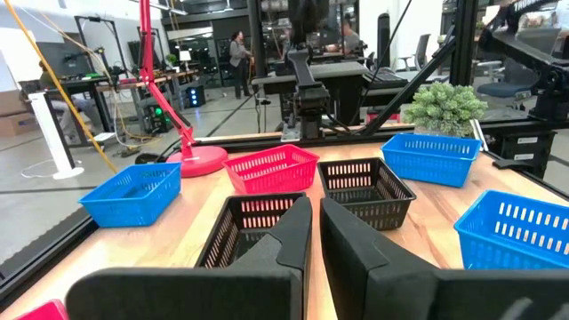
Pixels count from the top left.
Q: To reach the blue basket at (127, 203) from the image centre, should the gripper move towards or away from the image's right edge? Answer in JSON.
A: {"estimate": "away from"}
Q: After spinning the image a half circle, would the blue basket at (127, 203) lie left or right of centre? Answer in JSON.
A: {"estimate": "right"}
